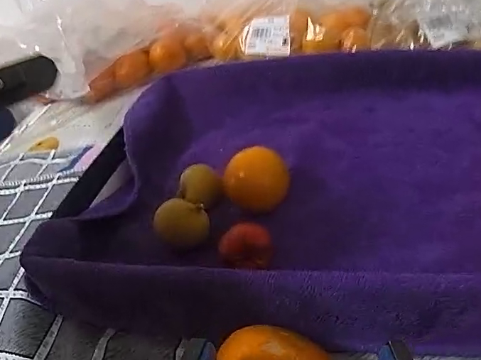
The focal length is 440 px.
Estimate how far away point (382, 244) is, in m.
0.20
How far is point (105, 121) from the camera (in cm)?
37.5
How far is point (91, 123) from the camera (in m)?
0.38
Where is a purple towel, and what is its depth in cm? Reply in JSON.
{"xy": [429, 317], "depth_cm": 14.7}
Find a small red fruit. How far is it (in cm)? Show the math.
Position in the image: (244, 245)
Edges: (218, 245), (271, 245)
Span in the image = 271 - 218 = 53 px
Actual span ≈ 2.4 cm
Depth = focal length × actual span / span in the image = 440 × 2.4 / 53 = 19.9 cm
